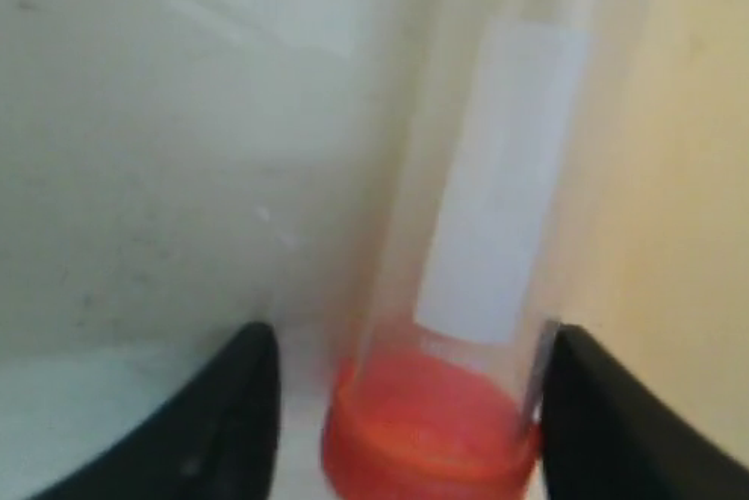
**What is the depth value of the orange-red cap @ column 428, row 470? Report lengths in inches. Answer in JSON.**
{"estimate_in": 3.9}

